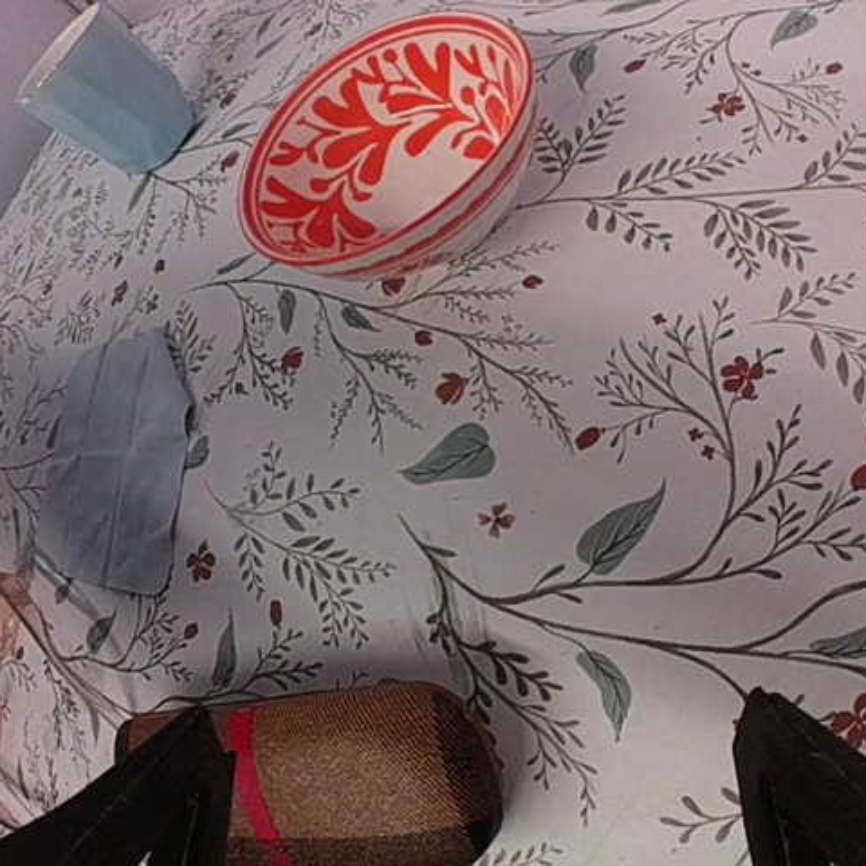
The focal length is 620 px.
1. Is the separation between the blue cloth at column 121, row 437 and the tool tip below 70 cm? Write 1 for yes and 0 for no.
1
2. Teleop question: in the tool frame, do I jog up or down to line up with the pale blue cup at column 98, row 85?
up
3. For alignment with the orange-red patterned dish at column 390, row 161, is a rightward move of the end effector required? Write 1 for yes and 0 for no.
0
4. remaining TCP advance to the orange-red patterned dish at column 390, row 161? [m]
0.198 m
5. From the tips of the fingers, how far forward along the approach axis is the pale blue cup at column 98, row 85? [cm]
27.8 cm
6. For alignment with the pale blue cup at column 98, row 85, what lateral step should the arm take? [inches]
left by 8.8 in
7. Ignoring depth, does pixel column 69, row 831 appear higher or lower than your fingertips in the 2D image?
lower
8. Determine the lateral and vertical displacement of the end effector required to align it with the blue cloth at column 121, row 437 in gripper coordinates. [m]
left by 0.184 m, down by 0.037 m
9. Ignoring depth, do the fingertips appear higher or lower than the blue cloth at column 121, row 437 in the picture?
lower
